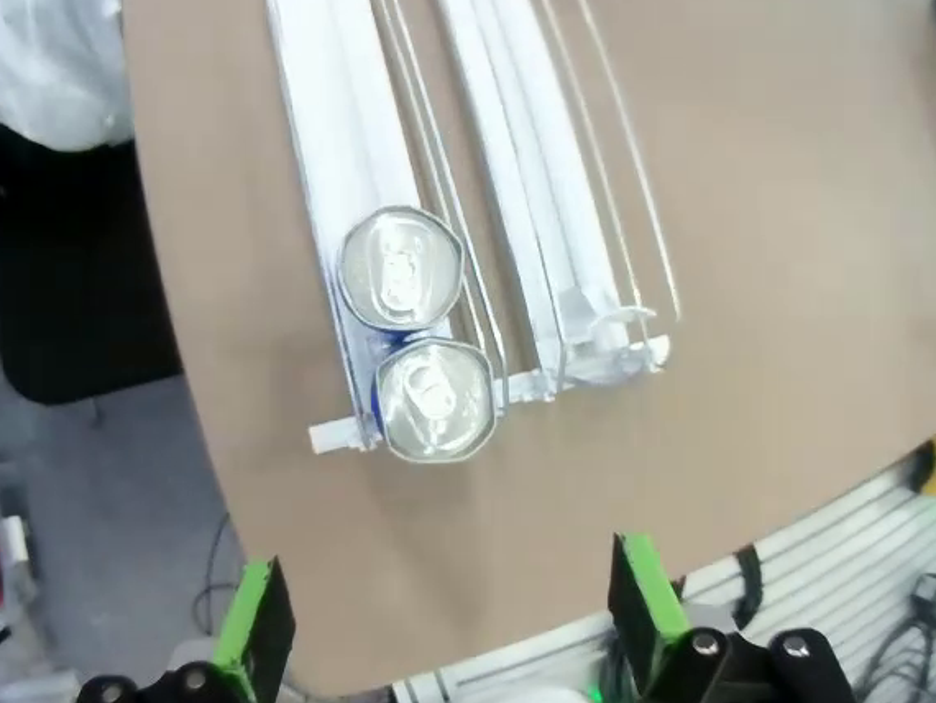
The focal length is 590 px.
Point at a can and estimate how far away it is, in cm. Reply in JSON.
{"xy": [432, 388], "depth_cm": 23.3}
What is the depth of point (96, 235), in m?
0.801
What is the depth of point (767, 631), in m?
0.578
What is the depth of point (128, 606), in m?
1.222
